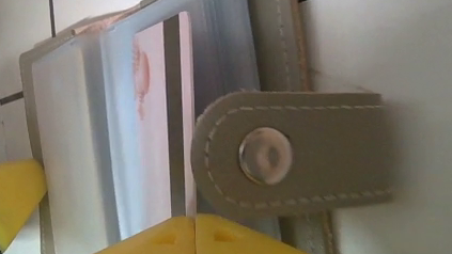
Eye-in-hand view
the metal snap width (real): 0.011 m.
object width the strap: 0.023 m.
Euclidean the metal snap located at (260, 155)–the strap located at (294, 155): 0.007 m.
